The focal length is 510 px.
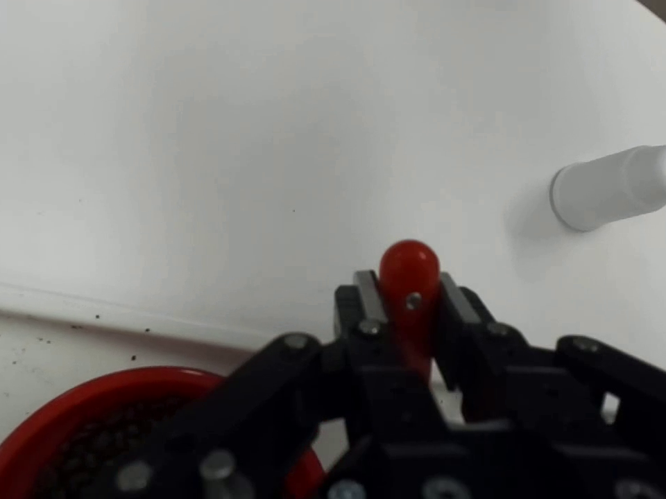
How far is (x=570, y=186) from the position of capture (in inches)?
13.03

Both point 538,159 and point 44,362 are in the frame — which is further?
point 538,159

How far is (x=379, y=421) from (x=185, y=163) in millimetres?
239

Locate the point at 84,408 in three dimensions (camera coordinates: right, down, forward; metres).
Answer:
(-0.115, 0.074, 0.230)

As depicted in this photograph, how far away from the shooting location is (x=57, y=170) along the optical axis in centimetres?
28.0

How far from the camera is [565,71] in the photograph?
0.36 metres

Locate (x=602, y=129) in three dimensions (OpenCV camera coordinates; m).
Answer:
(0.183, -0.081, 0.357)

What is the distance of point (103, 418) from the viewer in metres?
0.25

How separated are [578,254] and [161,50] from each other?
0.29 metres

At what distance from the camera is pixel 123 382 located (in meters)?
0.23

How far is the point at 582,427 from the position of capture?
0.304 ft

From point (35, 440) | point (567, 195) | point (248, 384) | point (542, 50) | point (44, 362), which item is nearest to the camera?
point (248, 384)

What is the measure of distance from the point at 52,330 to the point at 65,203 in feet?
0.23

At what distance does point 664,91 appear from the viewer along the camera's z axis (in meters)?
0.37

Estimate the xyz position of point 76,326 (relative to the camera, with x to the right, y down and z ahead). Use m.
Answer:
(-0.132, 0.040, 0.255)

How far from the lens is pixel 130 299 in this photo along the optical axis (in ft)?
0.92

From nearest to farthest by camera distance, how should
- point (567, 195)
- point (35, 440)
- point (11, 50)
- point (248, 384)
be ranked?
point (248, 384), point (35, 440), point (11, 50), point (567, 195)

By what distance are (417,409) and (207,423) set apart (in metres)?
0.04

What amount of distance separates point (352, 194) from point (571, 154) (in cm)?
15.5

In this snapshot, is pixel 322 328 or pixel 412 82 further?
pixel 412 82

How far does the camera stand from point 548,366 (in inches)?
4.51

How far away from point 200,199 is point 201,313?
66 mm

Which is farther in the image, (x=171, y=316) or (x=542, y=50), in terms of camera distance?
(x=542, y=50)
